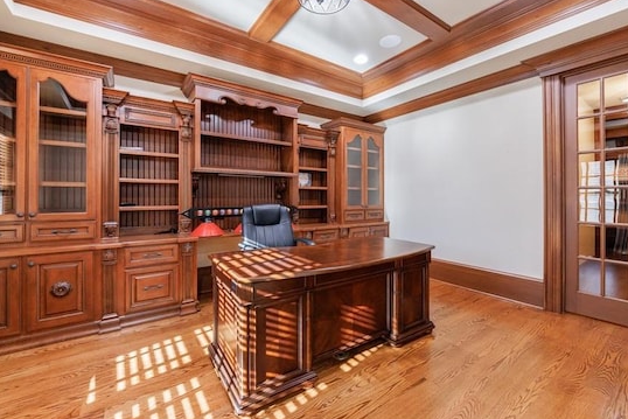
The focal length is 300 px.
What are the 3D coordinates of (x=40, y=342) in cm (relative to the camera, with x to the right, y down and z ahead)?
(-214, 104, 255)

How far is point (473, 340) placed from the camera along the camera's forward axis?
246 centimetres

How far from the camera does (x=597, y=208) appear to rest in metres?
2.71

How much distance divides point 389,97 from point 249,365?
3562 millimetres

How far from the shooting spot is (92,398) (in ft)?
6.24

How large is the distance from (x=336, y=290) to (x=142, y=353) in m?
1.57

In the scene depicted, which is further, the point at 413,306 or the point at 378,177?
the point at 378,177

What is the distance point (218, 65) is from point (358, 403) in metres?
3.23

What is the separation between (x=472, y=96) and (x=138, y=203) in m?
4.09

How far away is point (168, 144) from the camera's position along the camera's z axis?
11.3 ft

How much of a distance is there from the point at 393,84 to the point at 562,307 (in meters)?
3.15

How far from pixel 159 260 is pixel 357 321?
6.49 ft

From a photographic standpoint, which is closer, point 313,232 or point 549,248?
point 549,248

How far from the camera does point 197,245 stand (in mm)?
3483

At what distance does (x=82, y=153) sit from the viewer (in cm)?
269

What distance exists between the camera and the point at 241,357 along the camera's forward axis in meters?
1.74

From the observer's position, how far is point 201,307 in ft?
10.9

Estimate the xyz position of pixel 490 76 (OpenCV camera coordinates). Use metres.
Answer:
(2.01, -1.51, 3.21)

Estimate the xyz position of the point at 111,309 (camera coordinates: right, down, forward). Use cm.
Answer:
(-177, 88, 280)

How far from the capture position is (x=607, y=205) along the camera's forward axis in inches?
104

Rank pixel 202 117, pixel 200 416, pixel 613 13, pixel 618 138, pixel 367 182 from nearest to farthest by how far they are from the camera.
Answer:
pixel 200 416
pixel 613 13
pixel 618 138
pixel 202 117
pixel 367 182

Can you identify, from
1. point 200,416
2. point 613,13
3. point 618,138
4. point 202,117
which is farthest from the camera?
point 202,117

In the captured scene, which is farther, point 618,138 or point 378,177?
point 378,177
